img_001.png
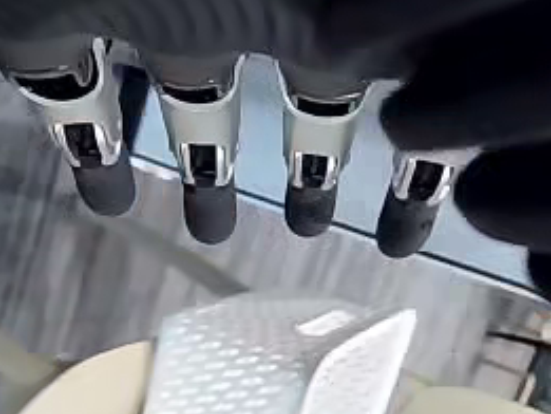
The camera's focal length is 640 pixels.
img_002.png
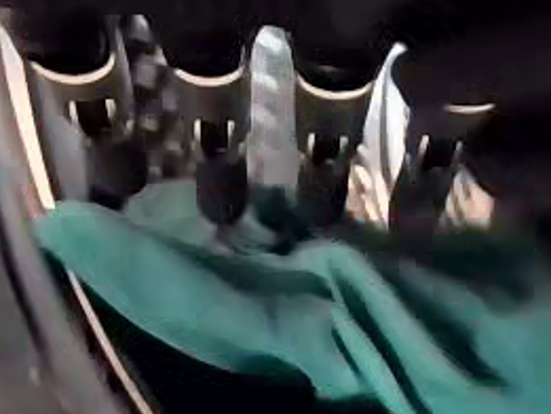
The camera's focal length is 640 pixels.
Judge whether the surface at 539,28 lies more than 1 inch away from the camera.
yep

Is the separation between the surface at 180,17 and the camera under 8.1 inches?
yep

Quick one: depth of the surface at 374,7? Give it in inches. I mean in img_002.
3.0 inches

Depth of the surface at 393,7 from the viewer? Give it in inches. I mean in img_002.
2.9 inches

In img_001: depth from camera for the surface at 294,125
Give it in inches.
5.9 inches

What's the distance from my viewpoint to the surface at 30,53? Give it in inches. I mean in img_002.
4.3 inches

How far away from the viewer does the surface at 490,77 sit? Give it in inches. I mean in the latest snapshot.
2.7 inches

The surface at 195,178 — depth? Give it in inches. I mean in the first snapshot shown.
6.4 inches

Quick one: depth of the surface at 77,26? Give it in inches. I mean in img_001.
3.6 inches

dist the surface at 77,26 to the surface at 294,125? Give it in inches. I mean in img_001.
2.6 inches

